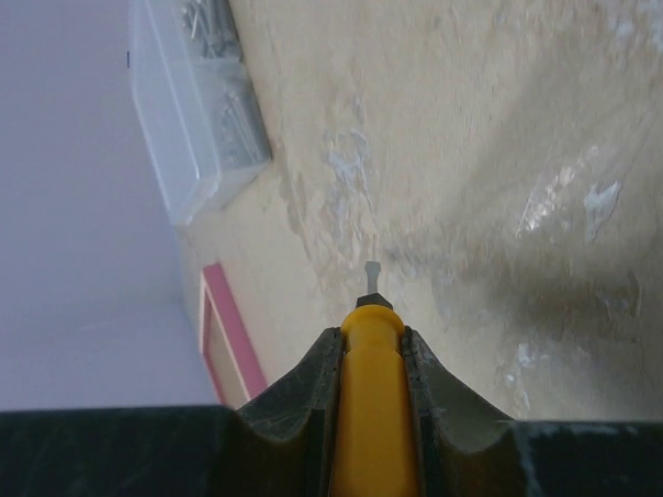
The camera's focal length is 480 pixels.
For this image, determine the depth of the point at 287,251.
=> 32 cm
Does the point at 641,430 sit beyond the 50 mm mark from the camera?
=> no
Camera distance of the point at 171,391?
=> 100 cm
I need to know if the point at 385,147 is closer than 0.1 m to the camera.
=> no
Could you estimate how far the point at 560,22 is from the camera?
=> 10 cm
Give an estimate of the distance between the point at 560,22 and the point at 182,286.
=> 99 cm
